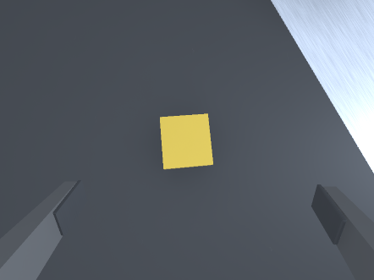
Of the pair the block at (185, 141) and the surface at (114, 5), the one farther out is the surface at (114, 5).
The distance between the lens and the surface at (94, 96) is 6.4 inches.
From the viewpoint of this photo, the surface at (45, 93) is 6.3 inches away.
